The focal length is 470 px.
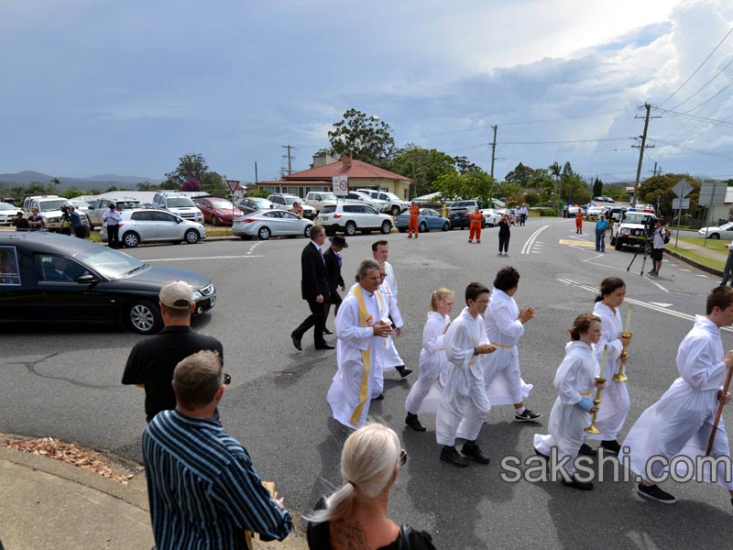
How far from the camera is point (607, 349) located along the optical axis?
4.35 metres

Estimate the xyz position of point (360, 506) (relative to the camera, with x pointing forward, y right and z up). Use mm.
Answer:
(1814, -23, -894)

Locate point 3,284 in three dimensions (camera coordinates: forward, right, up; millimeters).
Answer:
(7532, -5809, -153)

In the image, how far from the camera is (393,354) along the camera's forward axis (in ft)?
20.5

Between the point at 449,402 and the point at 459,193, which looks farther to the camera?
the point at 459,193

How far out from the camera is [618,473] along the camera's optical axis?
13.6ft

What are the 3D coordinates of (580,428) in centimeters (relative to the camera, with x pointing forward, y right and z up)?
(390, 178, -128)

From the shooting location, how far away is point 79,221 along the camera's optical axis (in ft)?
58.2

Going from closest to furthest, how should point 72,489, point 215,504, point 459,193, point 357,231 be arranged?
point 215,504 < point 72,489 < point 357,231 < point 459,193

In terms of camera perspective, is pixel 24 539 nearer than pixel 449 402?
Yes

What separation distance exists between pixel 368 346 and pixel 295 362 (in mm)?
2357

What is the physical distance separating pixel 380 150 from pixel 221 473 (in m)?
73.5

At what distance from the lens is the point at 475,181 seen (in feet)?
156

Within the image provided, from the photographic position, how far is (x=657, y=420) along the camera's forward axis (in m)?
3.80

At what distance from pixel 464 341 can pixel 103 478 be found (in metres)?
3.26

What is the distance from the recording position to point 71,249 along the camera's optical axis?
7813 mm

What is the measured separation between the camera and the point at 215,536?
1998 millimetres

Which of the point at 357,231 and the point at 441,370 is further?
the point at 357,231

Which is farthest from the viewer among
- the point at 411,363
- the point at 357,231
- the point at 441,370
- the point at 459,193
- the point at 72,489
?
the point at 459,193

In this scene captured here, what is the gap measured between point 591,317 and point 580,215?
29.5 meters

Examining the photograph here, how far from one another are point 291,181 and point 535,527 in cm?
5458

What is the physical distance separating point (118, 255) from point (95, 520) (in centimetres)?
631

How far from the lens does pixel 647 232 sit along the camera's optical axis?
17.7 metres
